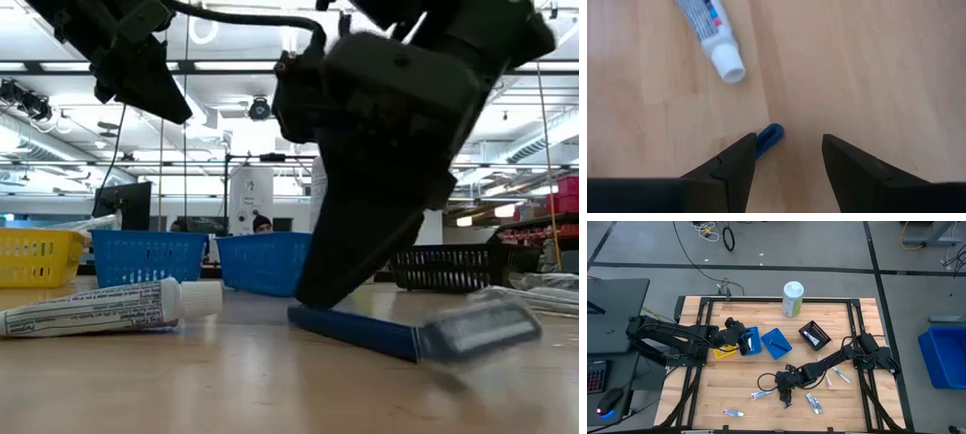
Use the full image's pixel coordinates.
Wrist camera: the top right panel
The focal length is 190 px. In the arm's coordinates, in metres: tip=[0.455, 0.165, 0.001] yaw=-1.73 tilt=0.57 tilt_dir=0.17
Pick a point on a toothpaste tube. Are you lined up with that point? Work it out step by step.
Toothpaste tube: at (711, 35)
Spot straight below the gripper: (794, 139)
Error right in the picture ≈ -0.047 m
Error up in the picture ≈ 0.061 m
Picture right, in the arm's axes = (cos(yaw), sin(yaw)) = (cos(-1.73), sin(-1.73)) = (-0.159, -0.987)
Picture up, in the arm's axes = (-sin(yaw), cos(yaw)) = (0.987, -0.159)
Move = error right × picture right + error up × picture up = -0.047 × (-0.159, -0.987) + 0.061 × (0.987, -0.159) = (0.068, 0.037) m
New position = tip + move = (0.455, 0.165) + (0.068, 0.037) = (0.523, 0.202) m
Length of the move = √(0.068² + 0.037²) = 0.077 m
Lined up (within 0.02 m)? 0.077 ≥ 0.02, so no
